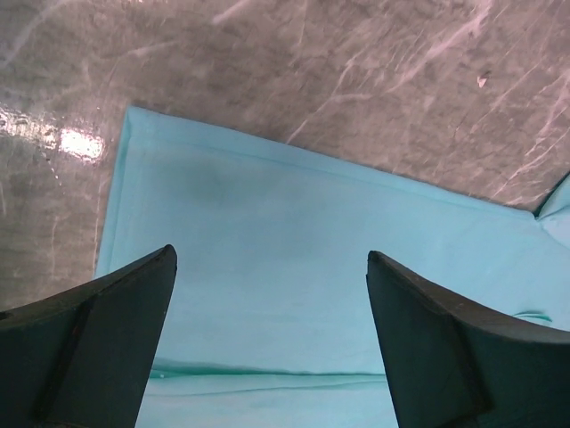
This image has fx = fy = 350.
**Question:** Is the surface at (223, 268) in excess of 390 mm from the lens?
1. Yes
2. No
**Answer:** 2.

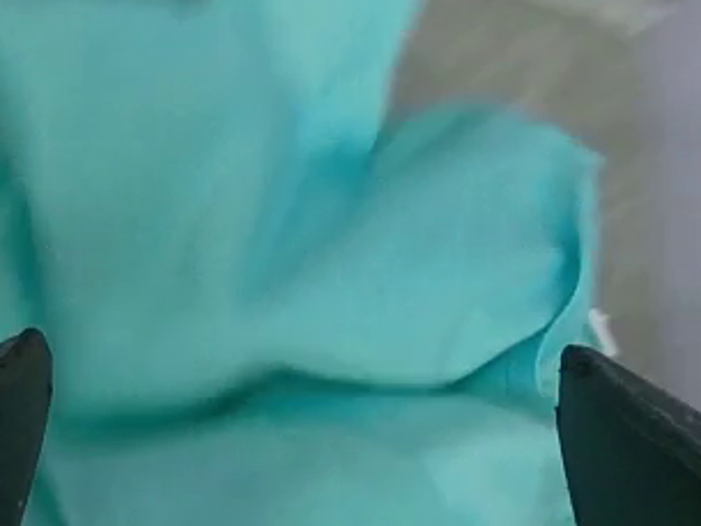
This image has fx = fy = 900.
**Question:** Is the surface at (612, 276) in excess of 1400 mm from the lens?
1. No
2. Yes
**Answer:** 1.

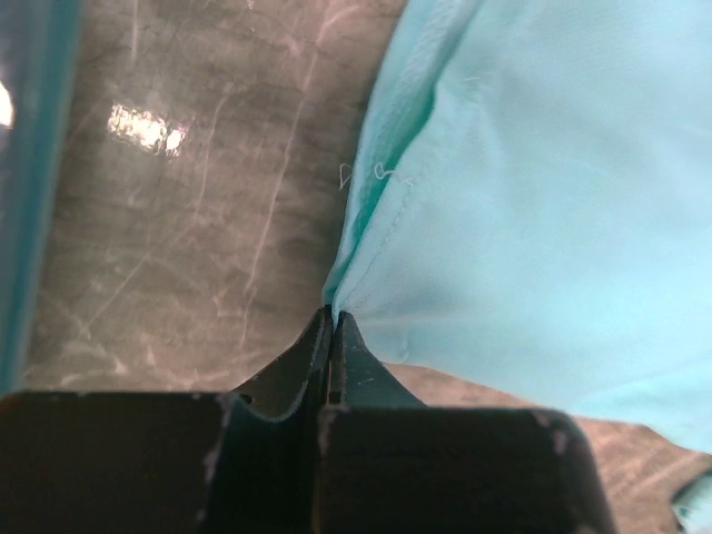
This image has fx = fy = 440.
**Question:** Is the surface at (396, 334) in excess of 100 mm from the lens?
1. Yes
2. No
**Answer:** 1.

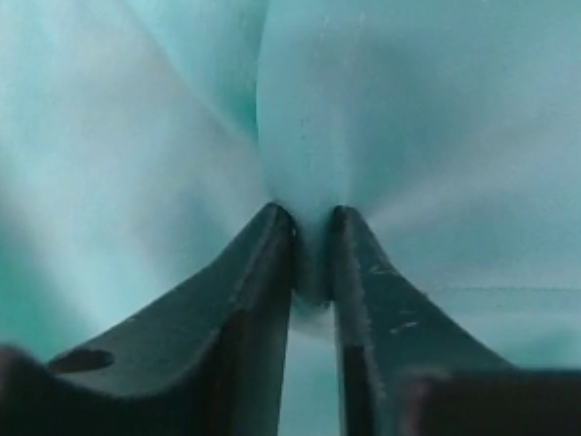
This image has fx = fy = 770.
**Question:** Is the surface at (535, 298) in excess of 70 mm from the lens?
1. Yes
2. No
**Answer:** 1.

